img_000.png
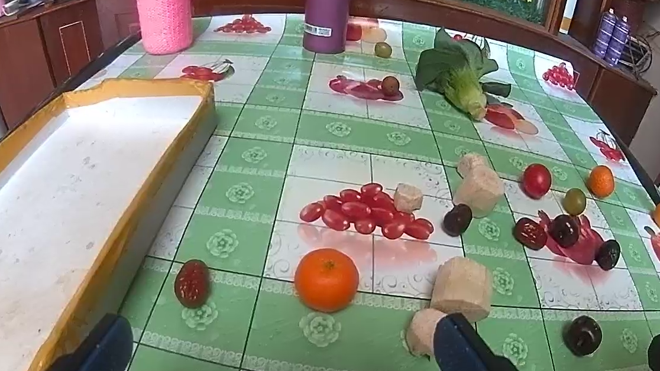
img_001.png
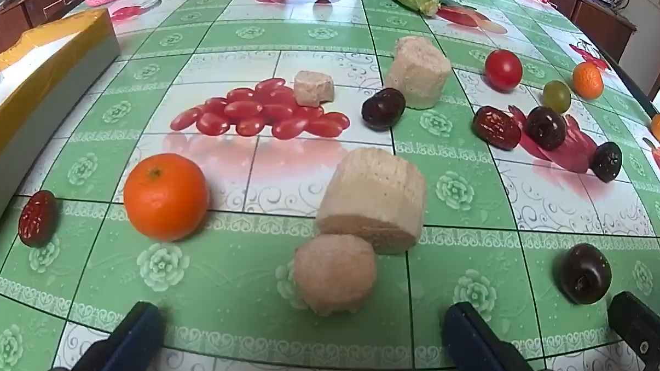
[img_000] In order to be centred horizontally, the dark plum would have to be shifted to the left.
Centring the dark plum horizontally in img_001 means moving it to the left.
